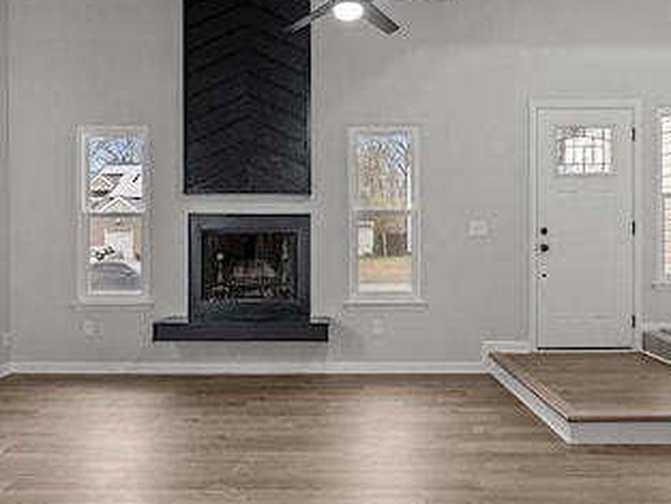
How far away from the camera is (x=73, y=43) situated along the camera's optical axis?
7.35m

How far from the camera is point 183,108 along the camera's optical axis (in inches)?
286

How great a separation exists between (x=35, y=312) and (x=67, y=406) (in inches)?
65.3

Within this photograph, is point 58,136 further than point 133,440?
Yes

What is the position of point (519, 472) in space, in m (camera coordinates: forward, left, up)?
(4.28, -0.92, -1.10)

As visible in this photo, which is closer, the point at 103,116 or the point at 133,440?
the point at 133,440

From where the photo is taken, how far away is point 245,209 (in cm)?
730

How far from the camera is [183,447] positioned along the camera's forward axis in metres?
4.78

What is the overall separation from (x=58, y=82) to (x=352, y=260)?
290 cm

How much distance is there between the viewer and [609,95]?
7.33 metres

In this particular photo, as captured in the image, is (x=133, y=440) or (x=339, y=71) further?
(x=339, y=71)

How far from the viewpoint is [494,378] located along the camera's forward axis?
23.2ft

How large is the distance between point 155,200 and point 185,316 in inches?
39.8

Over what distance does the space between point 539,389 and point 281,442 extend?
5.87 ft

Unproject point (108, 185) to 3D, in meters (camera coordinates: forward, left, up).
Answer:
(7.35, 1.92, 0.56)

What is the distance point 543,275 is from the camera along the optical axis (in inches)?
289

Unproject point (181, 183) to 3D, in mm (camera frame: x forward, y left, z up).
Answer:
(7339, 1305, 579)

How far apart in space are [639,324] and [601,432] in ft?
9.14

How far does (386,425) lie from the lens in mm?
5333

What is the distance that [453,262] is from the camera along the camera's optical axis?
7339 mm

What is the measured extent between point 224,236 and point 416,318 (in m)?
1.77
